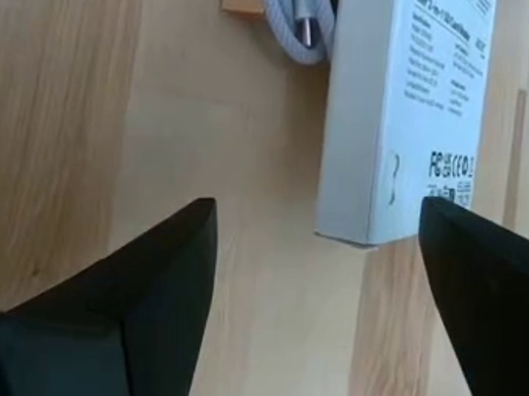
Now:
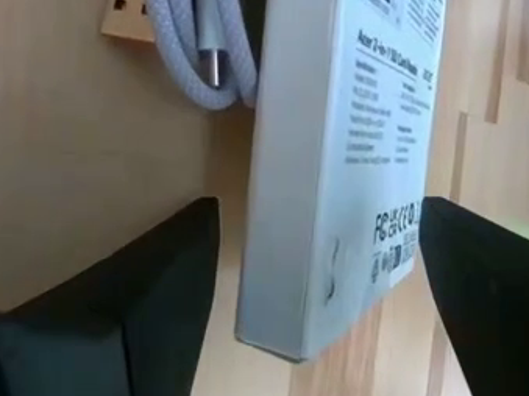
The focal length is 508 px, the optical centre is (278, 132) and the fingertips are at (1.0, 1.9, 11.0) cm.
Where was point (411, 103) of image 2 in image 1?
[463, 64]
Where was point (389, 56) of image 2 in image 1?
[443, 17]
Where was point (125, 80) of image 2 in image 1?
[239, 45]
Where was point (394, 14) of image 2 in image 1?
out of view
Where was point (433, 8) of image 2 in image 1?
out of view
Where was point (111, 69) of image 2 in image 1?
[229, 36]
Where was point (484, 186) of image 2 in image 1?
out of view
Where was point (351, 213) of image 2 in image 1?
[409, 140]
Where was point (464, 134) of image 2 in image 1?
[523, 110]
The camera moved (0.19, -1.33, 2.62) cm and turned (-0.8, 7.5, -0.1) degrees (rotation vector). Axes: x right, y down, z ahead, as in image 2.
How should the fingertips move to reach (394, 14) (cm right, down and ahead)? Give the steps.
In image 1: out of view, so can't triangulate
Depth ≈ 11.0 cm
Right of the camera = (x - centre x) × depth / focal length = (394 - 278) × 11.0 / 508 = 2.5 cm
Down from the camera = (y - centre y) × depth / focal length = (14 - 132) × 11.0 / 508 = -2.6 cm
From the fingertips = (right, down, depth) - fingertips = (2.5, -2.6, 11.0) - (1.0, 1.9, 11.0) = (1.5, -4.5, 0.0) cm
Between the fingers? no
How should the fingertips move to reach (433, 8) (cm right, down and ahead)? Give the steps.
In image 1: out of view, so can't triangulate
Depth ≈ 14.0 cm
Right of the camera = (x - centre x) × depth / focal length = (433 - 278) × 14.0 / 508 = 4.3 cm
Down from the camera = (y - centre y) × depth / focal length = (8 - 132) × 14.0 / 508 = -3.4 cm
From the fingertips = (right, down, depth) - fingertips = (4.3, -3.4, 14.0) - (1.0, 1.9, 11.0) = (3.3, -5.3, 3.0) cm
Between the fingers? no
